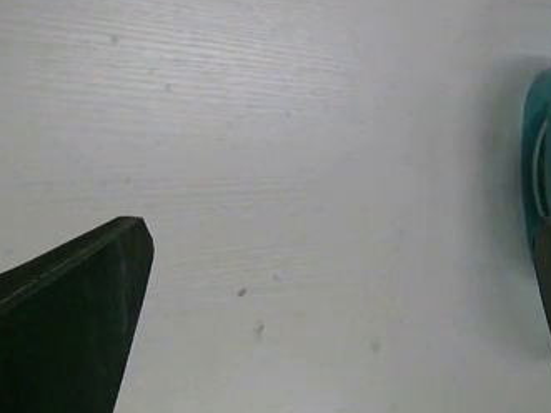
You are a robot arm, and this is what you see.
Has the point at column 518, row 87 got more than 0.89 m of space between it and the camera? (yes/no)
no
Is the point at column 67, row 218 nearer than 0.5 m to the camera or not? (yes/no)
yes
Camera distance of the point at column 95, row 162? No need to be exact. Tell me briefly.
Somewhere near 0.39 m.
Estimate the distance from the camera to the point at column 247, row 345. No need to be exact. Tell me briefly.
That's 0.42 m.
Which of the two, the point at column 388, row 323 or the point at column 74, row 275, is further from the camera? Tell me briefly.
I'd go with the point at column 388, row 323.
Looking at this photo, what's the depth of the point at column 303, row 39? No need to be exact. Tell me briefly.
It's 0.45 m away.
